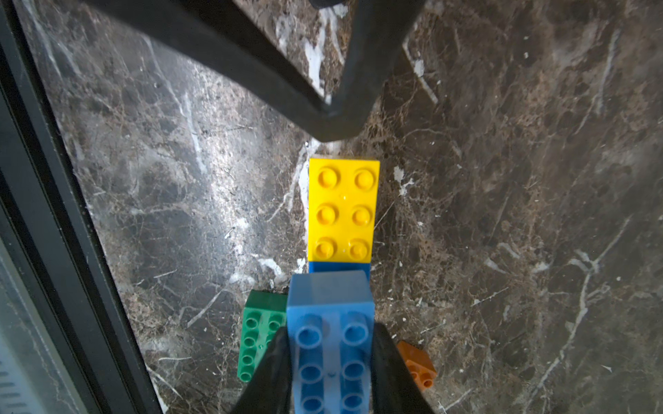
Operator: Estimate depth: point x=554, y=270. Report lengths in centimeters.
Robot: 19.7 cm, roughly.
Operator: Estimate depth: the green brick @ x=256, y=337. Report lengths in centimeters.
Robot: 17.2 cm, roughly.
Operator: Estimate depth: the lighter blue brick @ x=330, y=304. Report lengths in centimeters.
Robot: 8.3 cm, roughly.
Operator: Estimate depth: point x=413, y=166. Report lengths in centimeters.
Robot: 16.5 cm, roughly.
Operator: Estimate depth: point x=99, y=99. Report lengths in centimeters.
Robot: 14.2 cm, roughly.
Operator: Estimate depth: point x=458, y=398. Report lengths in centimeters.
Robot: 23.3 cm, roughly.
